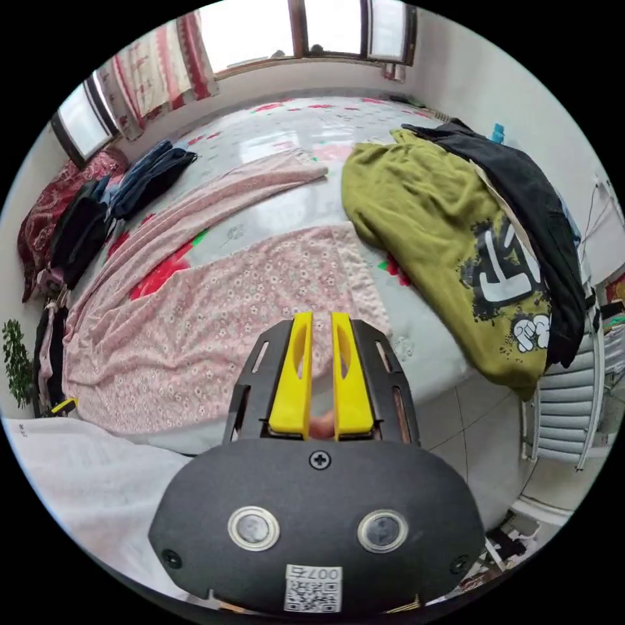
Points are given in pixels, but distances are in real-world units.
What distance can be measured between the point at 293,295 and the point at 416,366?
0.17 meters

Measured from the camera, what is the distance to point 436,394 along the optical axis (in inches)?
7.43

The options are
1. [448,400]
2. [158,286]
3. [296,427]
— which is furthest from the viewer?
[448,400]

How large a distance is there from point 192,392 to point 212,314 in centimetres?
10.6

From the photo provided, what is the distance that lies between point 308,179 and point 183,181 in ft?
1.31

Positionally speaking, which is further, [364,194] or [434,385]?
[364,194]

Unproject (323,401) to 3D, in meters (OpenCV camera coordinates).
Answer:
(0.009, 0.089, 0.184)

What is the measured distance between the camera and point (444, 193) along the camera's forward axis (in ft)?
0.75

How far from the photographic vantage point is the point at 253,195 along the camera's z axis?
281mm

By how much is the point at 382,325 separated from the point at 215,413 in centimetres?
22.7

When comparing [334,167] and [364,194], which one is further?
[334,167]

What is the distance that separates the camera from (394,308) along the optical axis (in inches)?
8.30

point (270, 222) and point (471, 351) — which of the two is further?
point (270, 222)

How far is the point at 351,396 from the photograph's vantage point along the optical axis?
68mm

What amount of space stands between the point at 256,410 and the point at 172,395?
0.22 metres

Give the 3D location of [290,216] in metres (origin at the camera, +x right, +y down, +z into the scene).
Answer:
(-0.039, -0.163, 0.264)

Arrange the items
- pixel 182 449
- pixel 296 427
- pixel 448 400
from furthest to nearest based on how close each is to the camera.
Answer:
pixel 448 400
pixel 182 449
pixel 296 427

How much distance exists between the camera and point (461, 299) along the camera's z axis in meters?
0.20

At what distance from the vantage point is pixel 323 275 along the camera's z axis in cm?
22.9

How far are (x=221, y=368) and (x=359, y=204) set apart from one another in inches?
11.72

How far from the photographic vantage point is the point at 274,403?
66 mm

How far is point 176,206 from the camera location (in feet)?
1.00

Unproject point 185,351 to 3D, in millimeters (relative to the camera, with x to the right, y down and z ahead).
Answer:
(-173, 45, 207)
